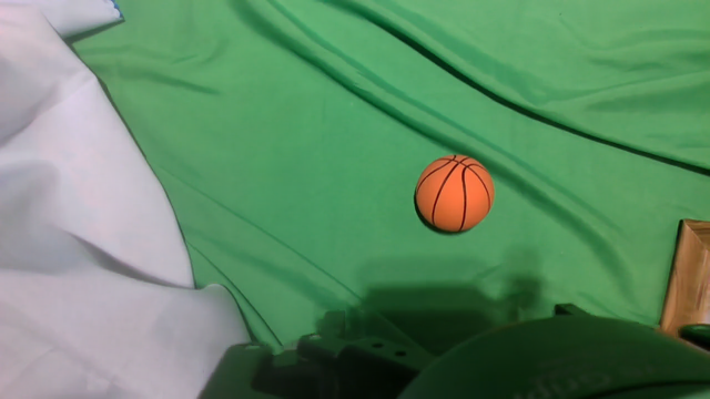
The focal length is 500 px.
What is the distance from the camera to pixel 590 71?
41.9 cm

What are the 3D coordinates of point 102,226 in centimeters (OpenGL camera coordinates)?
(-21.0, -2.0, -40.7)

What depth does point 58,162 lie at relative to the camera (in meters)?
0.410

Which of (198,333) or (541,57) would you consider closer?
(198,333)

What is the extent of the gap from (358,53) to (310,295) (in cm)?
20.8

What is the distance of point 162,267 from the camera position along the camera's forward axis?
41.4 centimetres

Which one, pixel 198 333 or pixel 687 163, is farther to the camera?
pixel 687 163

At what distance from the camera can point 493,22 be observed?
0.421m

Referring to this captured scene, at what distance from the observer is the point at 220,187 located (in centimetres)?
42.6

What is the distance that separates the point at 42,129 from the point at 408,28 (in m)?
0.310

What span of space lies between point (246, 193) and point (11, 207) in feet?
0.581

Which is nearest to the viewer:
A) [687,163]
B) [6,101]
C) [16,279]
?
[16,279]

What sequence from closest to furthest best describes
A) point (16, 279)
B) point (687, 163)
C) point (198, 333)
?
point (16, 279)
point (198, 333)
point (687, 163)

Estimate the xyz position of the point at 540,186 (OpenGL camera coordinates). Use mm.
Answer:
(150, 12, -421)

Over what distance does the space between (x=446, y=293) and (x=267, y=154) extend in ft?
0.627

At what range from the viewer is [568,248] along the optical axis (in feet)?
1.384

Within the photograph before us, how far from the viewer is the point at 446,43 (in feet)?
1.376

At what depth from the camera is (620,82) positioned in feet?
1.367

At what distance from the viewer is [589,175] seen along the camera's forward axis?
42.1 cm

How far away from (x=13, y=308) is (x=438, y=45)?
358 mm

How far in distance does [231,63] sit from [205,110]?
0.147 feet

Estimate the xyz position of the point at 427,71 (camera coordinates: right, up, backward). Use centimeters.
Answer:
(5.5, 11.0, -42.2)
